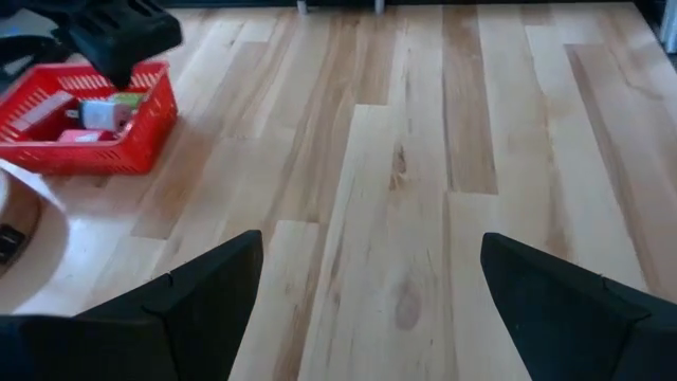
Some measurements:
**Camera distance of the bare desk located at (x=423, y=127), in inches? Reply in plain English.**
Somewhere near 13.0 inches.

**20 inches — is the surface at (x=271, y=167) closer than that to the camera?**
yes

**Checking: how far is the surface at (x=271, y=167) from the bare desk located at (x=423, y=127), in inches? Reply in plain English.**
About 5.9 inches apart.

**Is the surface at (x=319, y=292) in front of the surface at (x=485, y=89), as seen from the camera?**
yes

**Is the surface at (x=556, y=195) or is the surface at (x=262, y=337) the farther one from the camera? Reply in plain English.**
The surface at (x=556, y=195), it's more distant.

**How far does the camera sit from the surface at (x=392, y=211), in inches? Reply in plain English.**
Close to 11.0 inches.

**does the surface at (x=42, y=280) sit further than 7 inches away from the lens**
yes

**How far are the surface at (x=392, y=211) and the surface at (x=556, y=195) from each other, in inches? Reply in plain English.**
Somewhere around 5.2 inches.

